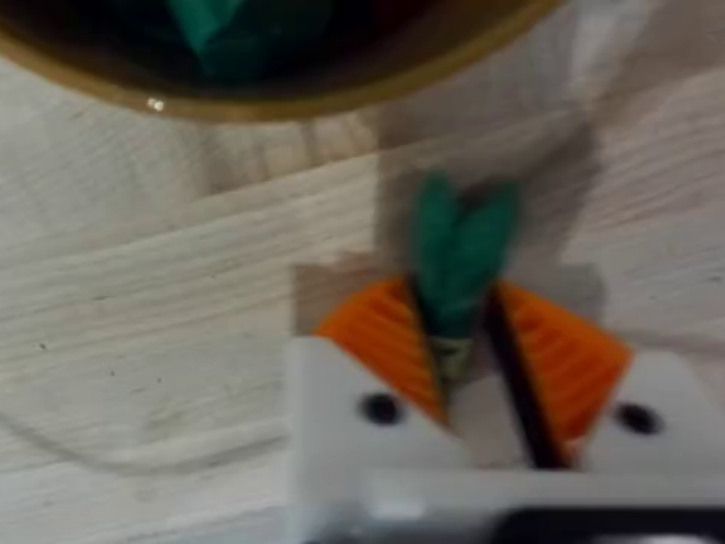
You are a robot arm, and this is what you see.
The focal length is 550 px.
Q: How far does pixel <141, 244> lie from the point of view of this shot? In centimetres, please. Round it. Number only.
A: 19
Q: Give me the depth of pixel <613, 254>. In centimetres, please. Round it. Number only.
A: 20
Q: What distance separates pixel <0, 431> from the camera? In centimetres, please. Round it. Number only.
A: 21
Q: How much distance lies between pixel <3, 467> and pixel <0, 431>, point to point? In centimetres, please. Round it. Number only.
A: 2
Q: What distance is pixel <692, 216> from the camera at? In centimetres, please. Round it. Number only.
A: 20
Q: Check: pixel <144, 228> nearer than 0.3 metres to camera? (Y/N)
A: Y
